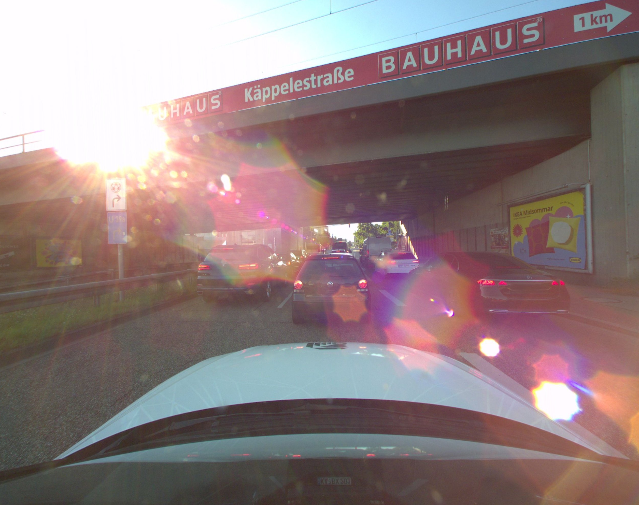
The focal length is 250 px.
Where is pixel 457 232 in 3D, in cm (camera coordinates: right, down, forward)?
(963, -137, 1705)

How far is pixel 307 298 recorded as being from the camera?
4.82 m

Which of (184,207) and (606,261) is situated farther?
(184,207)

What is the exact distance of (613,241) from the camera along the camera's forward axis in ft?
22.4

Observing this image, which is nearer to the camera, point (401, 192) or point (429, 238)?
point (401, 192)

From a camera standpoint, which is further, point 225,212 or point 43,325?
point 225,212

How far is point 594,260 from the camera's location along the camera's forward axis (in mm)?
7431

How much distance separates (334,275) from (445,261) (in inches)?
137

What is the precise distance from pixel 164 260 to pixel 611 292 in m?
42.7

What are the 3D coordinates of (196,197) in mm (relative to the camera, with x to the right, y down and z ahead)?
(-7816, -3470, 15750)

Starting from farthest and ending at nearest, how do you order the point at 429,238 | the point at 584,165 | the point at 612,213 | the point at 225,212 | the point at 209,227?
1. the point at 209,227
2. the point at 429,238
3. the point at 225,212
4. the point at 584,165
5. the point at 612,213

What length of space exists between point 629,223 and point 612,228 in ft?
1.13

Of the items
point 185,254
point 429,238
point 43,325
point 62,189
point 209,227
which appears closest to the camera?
point 43,325

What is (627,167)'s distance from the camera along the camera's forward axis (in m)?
6.52

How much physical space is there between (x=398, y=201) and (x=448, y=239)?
4.76 metres

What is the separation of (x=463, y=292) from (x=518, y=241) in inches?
316

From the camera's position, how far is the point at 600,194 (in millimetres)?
7162

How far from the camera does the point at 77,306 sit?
664cm

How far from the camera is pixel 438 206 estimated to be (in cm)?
2195

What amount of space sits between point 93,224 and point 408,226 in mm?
35755

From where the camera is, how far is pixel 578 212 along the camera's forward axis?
7.78 metres

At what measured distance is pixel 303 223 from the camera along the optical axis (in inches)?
1339

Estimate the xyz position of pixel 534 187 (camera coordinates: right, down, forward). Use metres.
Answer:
(8.67, -2.59, 9.79)
